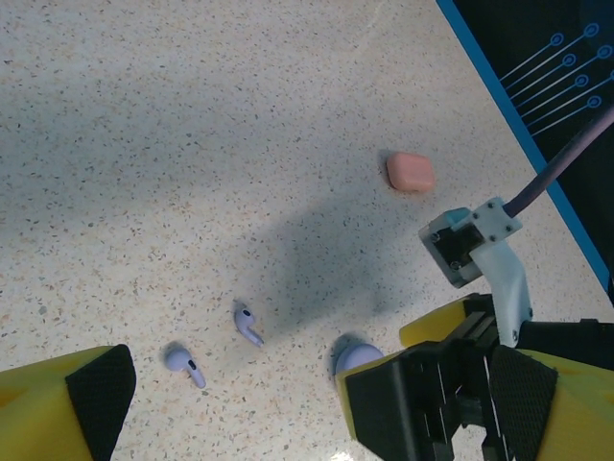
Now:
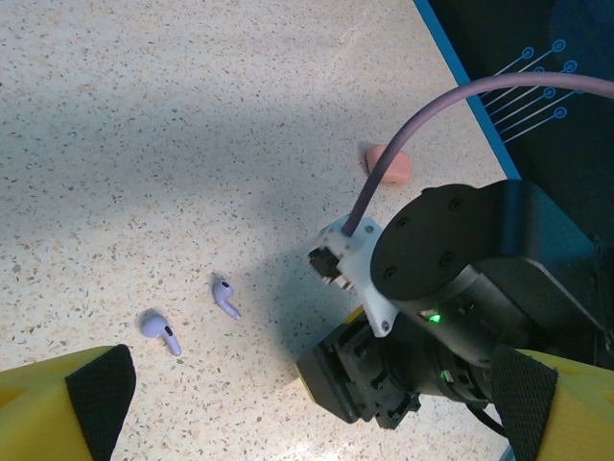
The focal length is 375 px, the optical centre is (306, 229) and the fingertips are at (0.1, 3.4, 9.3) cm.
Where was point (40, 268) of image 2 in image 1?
[65, 308]
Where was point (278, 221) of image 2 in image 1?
[298, 241]
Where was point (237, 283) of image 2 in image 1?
[259, 309]
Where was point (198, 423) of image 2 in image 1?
[225, 454]
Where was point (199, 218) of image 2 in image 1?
[217, 245]
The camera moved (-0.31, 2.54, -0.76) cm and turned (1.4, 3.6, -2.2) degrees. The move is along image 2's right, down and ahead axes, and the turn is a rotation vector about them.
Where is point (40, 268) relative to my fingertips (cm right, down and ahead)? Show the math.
Match in image 1: (65, 308)
Lens distortion: small
With the camera's turn undone = (65, 308) rotated by (-1.4, -3.6, 2.2) degrees = (26, 311)
Parallax in y = 311 − 268 = 43 px
Pixels from centre = 311 − 229 = 82 px
Depth = (focal length × move down − pixels from centre × move ahead) / parallax = (375 × 2.54 − 82 × (-0.76)) / 43 = (952.5 − (-62.32)) / 43 = 1014.82 / 43 = 23.6 cm
Right of the camera ≈ -17.0 cm
Down from the camera ≈ 2.4 cm
Offset = (right, down, depth) − fingertips = (-17.0, 2.4, 23.6) − (0.1, 3.4, 9.3) = (-17.1, -1.0, 14.3) cm
Between the fingers? no
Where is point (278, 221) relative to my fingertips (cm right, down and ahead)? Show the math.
Match in image 1: (298, 241)
Lens distortion: small
With the camera's turn undone = (298, 241) rotated by (-1.4, -3.6, 2.2) degrees = (274, 249)
Parallax in y = 249 − 221 = 28 px
Pixels from centre = 249 − 229 = 20 px
Depth = (focal length × move down − pixels from centre × move ahead) / parallax = (375 × 2.54 − 20 × (-0.76)) / 28 = (952.5 − (-15.2)) / 28 = 967.7 / 28 = 34.6 cm
Right of the camera = (x − centre x) × depth / focal length = (278 − 306) × 34.6 / 375 = -2.6 cm
Down from the camera = (y − centre y) × depth / focal length = (221 − 229) × 34.6 / 375 = -0.7 cm
Offset = (right, down, depth) − fingertips = (-2.6, -0.7, 34.6) − (0.1, 3.4, 9.3) = (-2.7, -4.1, 25.3) cm
Between the fingers? no
